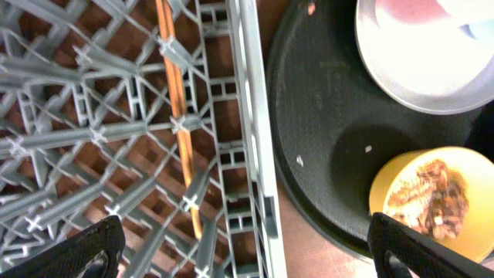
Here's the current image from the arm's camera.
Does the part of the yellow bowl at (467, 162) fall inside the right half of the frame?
yes
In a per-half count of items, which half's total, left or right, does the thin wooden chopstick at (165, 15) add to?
left
